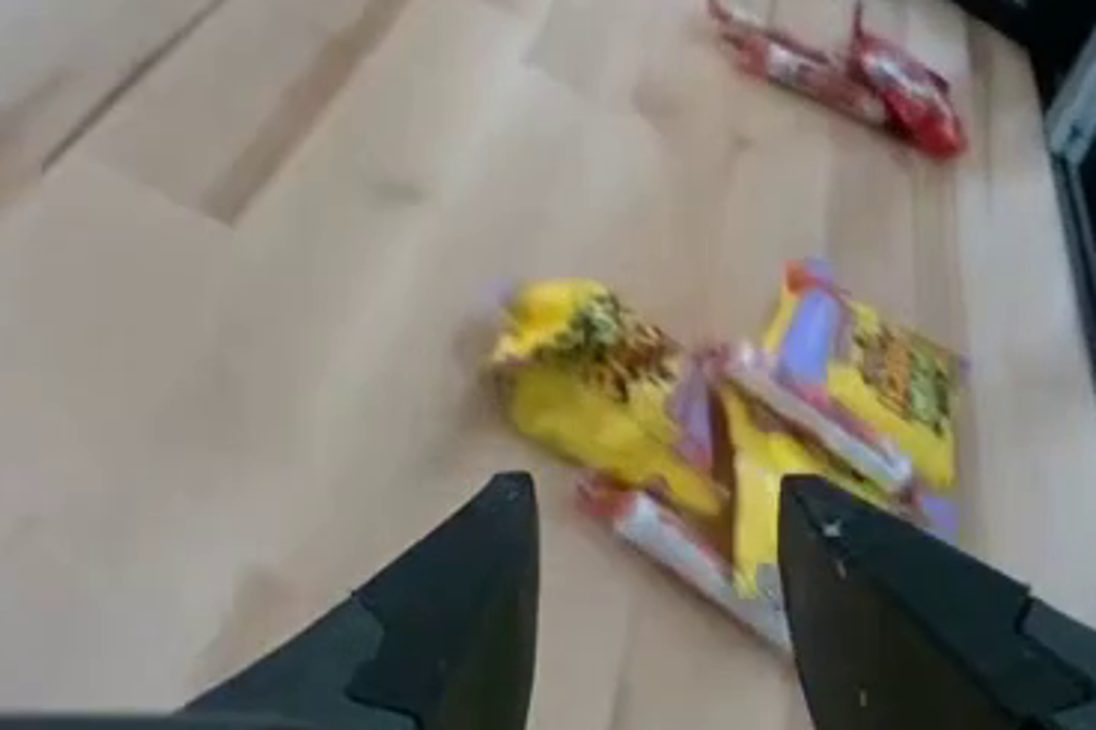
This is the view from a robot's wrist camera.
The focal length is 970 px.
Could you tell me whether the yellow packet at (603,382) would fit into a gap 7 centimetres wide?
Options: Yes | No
Yes
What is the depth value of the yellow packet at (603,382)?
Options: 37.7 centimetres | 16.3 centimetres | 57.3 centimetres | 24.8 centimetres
24.8 centimetres
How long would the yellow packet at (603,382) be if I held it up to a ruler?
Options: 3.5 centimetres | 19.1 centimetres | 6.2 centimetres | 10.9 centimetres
6.2 centimetres
